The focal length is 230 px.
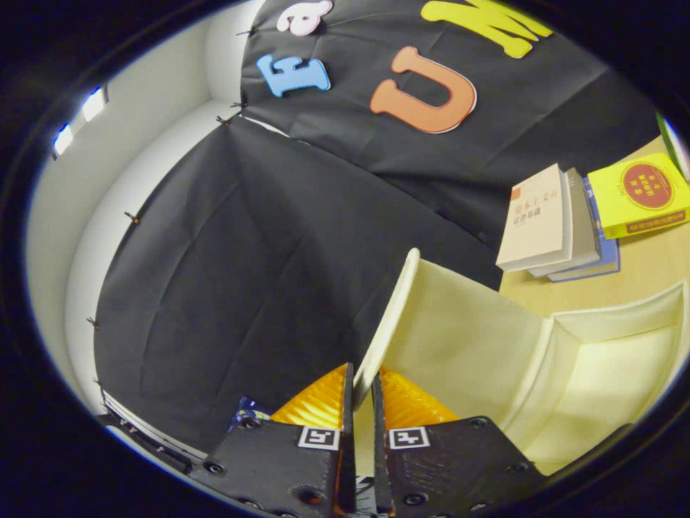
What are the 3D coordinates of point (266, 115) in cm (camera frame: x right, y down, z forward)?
(-44.4, -85.9, 93.6)

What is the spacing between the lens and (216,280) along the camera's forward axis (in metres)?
0.861

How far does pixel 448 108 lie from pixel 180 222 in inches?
48.05

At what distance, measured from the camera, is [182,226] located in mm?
899

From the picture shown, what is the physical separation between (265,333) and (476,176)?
3.339 feet

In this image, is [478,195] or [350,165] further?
[350,165]

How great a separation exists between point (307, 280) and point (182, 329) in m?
0.645

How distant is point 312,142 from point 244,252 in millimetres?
652

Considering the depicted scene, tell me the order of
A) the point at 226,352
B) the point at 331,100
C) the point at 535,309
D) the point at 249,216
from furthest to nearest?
the point at 249,216
the point at 226,352
the point at 331,100
the point at 535,309

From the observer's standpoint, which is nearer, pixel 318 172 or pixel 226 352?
pixel 226 352

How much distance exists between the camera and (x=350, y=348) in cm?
80.5

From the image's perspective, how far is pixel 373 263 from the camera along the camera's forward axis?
2.800 feet

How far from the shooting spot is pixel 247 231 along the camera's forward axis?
912mm

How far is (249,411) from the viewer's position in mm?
690

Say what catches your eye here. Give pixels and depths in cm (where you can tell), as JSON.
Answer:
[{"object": "books", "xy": [559, 224], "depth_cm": 28.6}, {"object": "storage box", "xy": [617, 359]}]

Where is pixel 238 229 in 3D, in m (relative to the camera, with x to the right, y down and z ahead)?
(-0.461, -0.146, 0.914)

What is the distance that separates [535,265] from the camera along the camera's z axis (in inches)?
13.64

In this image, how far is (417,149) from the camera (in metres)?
0.714
